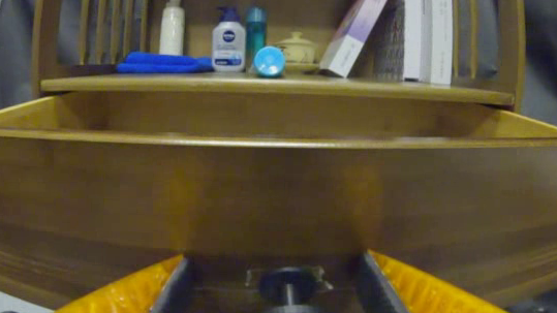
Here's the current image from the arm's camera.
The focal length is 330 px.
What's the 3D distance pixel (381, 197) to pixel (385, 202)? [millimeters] Just about 4 millimeters.
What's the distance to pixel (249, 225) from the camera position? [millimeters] 141 millimeters, roughly.
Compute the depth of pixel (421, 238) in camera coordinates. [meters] 0.149 meters from the camera.
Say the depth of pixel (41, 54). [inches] Somewhere near 10.9 inches.
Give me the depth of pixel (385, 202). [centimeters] That's 13.9 centimeters.
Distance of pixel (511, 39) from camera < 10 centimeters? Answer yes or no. no
